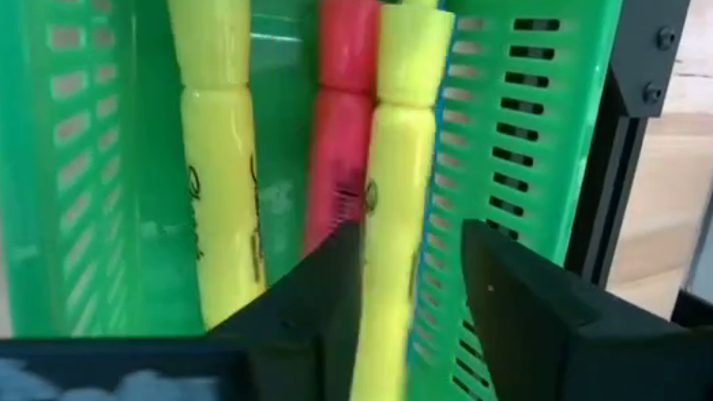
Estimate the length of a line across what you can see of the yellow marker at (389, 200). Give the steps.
Actual size ≈ 1.7 cm
Edges: (365, 198), (425, 203)
Size in the image = sqrt((425 - 365)^2 + (203 - 198)^2) = 60 px
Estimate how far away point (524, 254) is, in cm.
8.5
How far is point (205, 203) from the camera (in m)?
0.111
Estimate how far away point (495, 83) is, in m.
0.128
